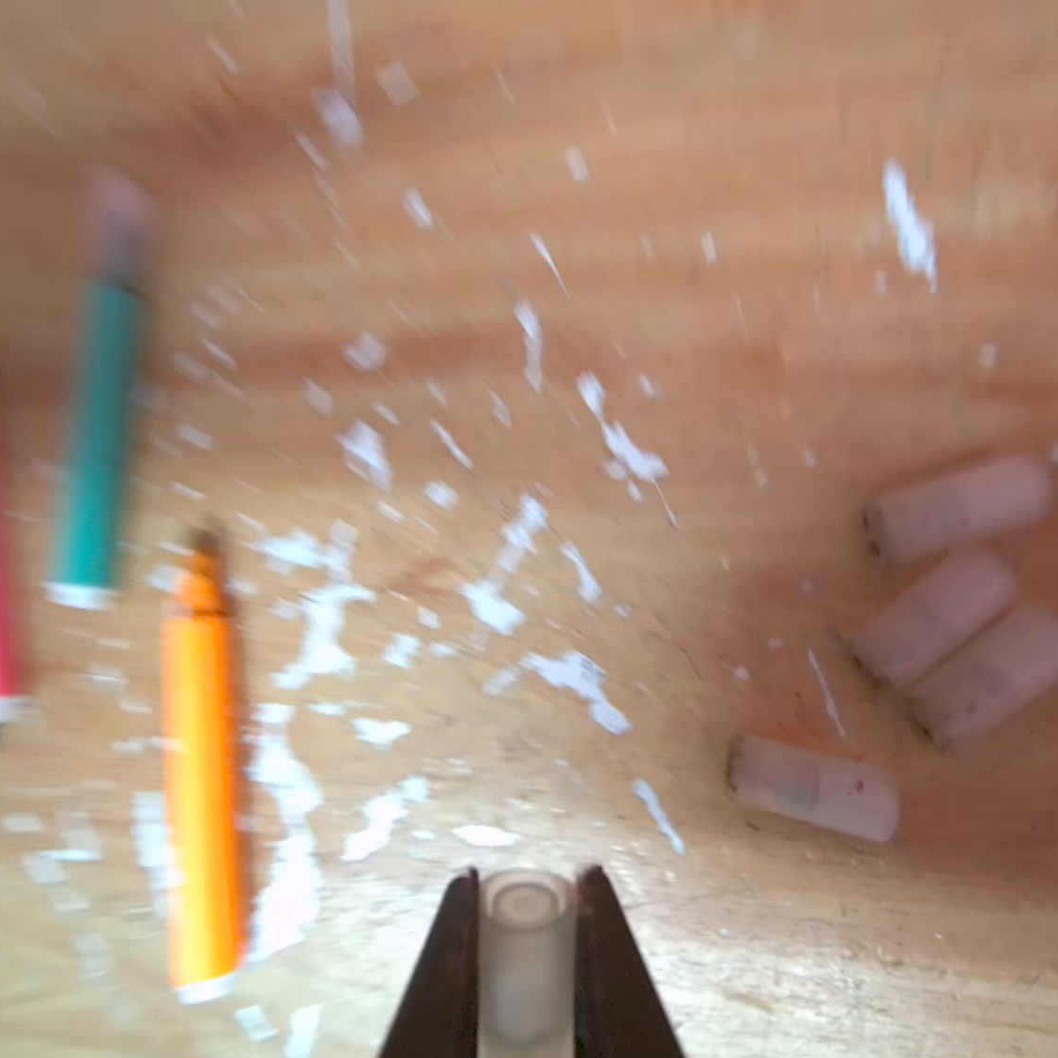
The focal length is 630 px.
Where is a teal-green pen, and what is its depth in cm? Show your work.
Position in the image: (84, 576)
Opposite edges: (78, 607), (132, 184)
Size in the image = √((132 - 78)² + (607 - 184)²) = 426 px
Actual size ≈ 14.1 cm
Distance from the camera = focal length · actual size / size in the image = 630 · 14.1 / 426 = 20.9 cm
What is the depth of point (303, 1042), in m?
0.178
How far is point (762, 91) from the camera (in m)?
0.178
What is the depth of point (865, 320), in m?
0.165
